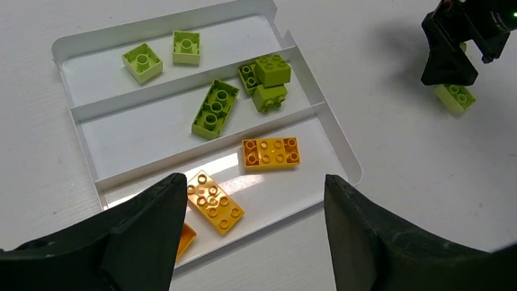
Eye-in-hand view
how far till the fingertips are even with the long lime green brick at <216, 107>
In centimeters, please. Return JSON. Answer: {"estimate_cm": 20.4}
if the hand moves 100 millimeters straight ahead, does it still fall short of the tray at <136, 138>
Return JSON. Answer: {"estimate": true}
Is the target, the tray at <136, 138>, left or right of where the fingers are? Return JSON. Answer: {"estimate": "left"}
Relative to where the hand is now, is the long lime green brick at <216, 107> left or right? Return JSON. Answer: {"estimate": "left"}
